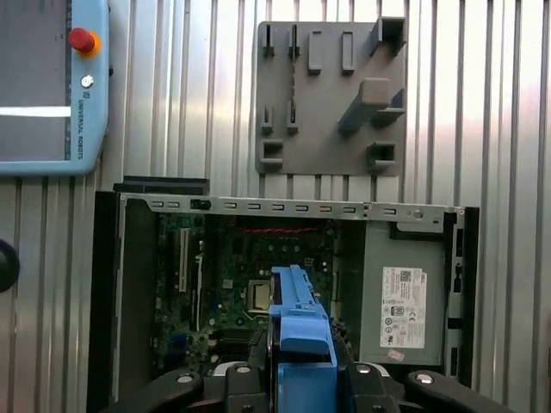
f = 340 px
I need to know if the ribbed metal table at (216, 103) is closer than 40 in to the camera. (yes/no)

yes

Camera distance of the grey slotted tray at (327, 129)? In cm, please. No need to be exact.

Looks like 48 cm.

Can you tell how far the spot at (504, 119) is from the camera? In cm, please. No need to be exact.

The camera is 48 cm from the spot at (504, 119).

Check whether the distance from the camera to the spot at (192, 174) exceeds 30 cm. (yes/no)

yes

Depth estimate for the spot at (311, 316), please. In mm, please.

The spot at (311, 316) sits about 145 mm away.

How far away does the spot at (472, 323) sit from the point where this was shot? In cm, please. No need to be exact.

I'd say 31 cm.

